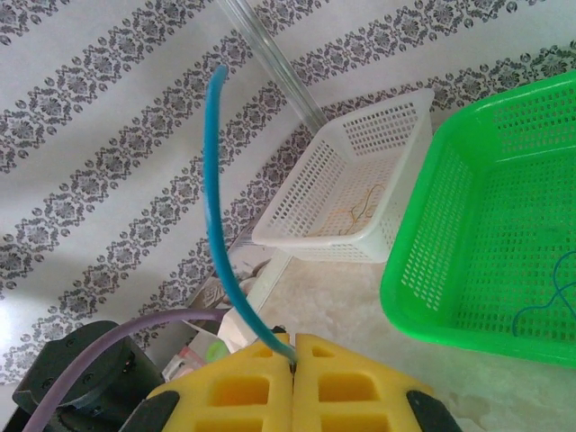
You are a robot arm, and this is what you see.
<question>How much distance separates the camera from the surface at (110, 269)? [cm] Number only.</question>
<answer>68.0</answer>
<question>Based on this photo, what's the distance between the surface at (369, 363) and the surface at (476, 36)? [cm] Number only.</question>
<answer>61.3</answer>
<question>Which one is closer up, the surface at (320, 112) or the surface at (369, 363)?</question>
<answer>surface at (369, 363)</answer>
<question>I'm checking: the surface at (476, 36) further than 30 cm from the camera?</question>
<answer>Yes</answer>
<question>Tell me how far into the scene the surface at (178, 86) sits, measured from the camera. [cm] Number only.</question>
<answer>72.2</answer>
